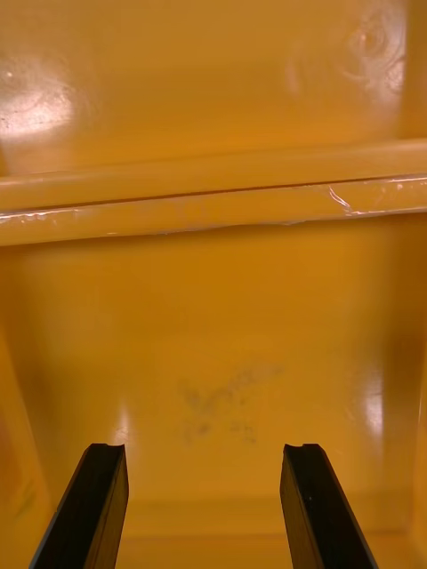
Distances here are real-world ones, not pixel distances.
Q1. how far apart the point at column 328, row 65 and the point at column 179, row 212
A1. 130 mm

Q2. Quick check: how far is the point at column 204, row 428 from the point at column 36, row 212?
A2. 196 mm

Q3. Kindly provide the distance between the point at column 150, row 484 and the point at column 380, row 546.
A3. 196 mm

